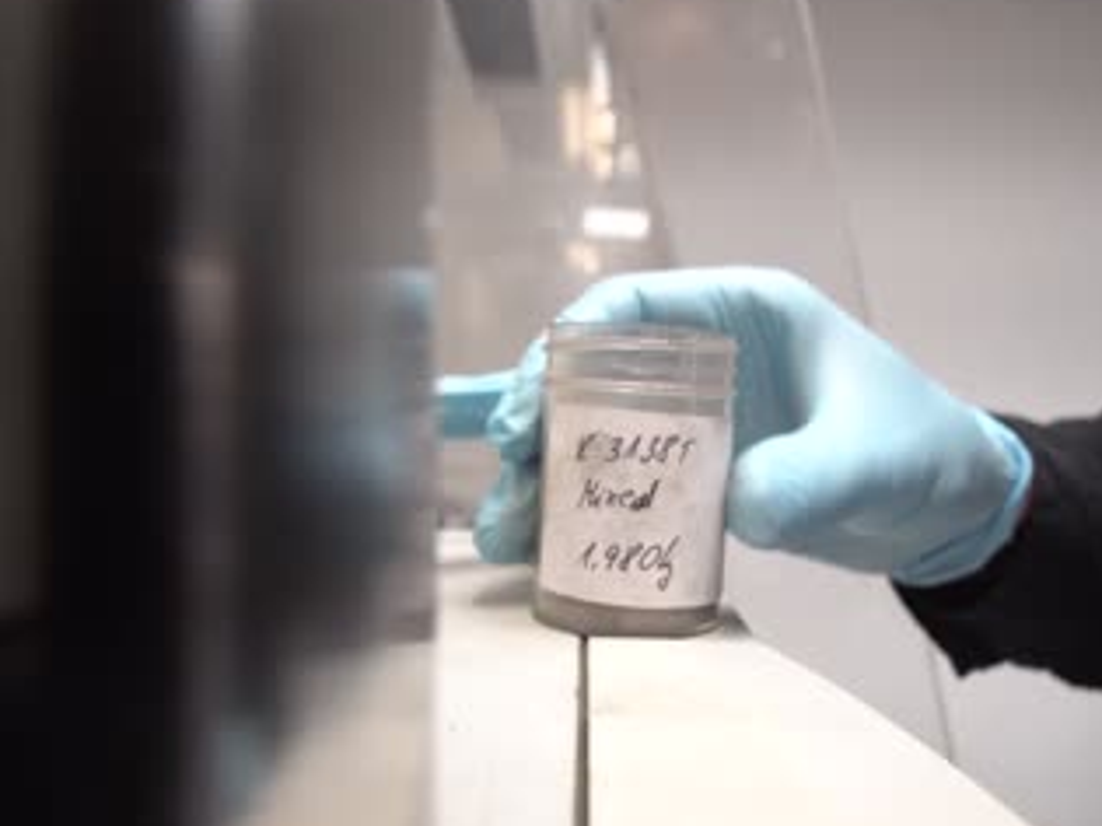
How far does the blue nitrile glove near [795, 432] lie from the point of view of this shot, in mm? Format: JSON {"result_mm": 388}
